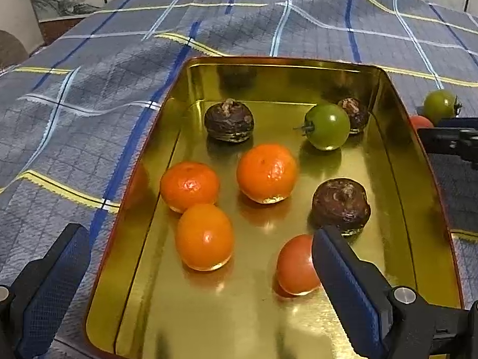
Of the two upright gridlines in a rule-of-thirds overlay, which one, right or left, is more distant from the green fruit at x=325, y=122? Left
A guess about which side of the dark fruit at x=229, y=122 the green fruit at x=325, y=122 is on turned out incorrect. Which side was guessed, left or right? Left
